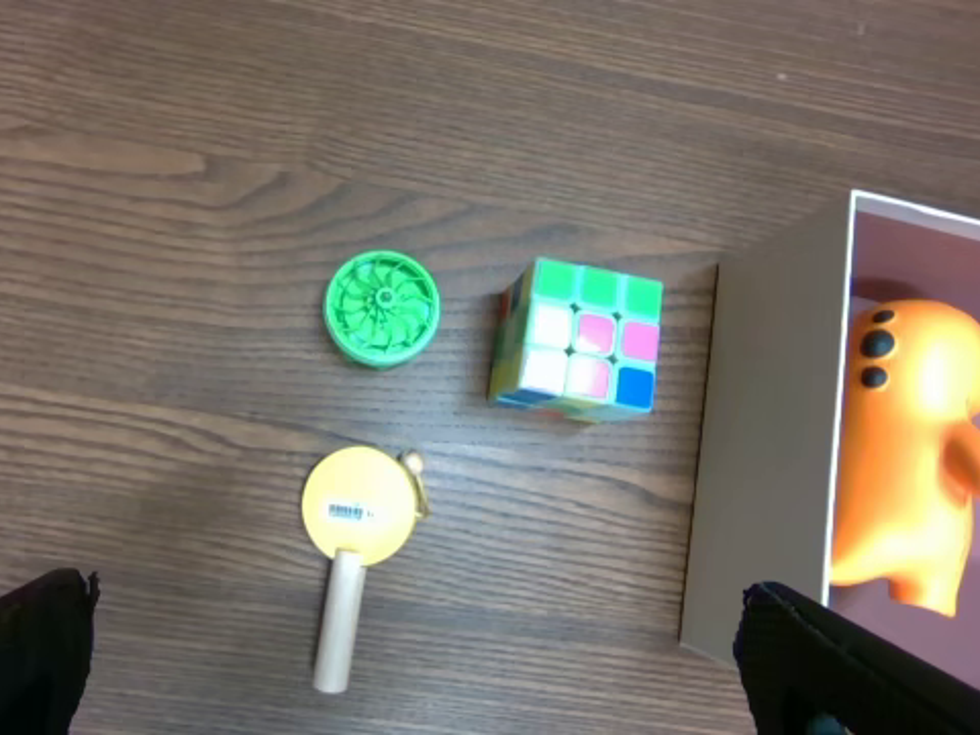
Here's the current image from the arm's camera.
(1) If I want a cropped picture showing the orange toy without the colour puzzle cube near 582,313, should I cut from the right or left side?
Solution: left
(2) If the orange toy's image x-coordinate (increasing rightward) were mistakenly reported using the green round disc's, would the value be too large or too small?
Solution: too small
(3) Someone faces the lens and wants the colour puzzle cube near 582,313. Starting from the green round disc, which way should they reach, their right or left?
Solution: left
